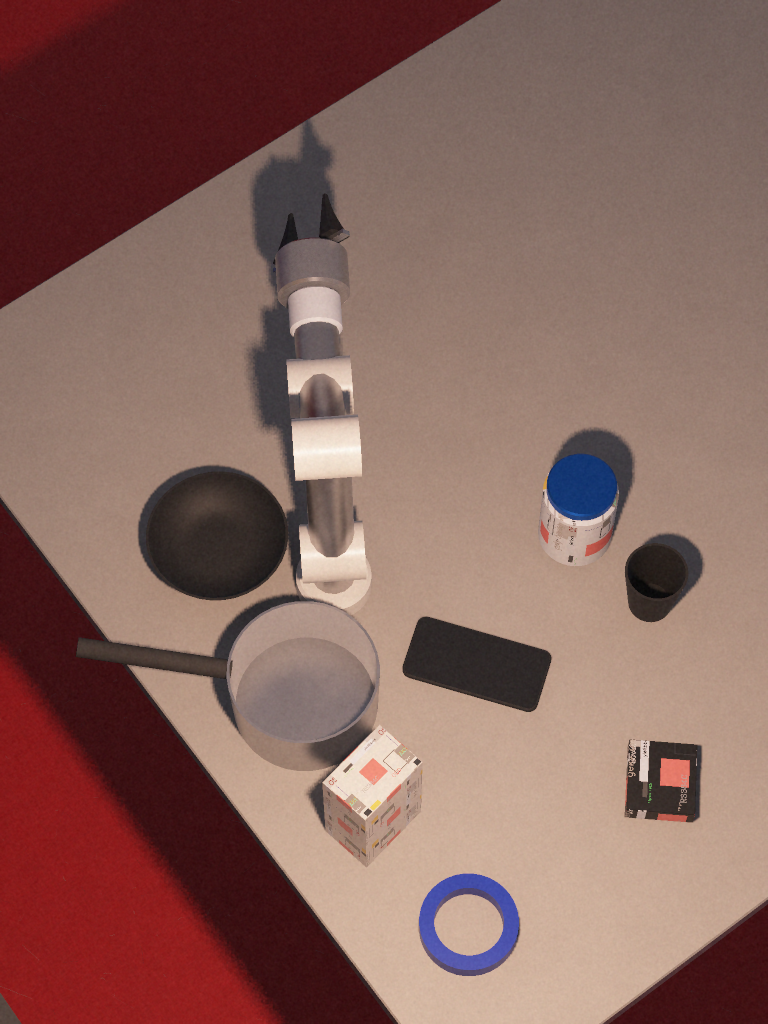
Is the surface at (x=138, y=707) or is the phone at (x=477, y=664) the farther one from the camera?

the surface at (x=138, y=707)

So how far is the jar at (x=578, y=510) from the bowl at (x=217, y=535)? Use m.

0.43 meters

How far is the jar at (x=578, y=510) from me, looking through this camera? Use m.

2.94 meters

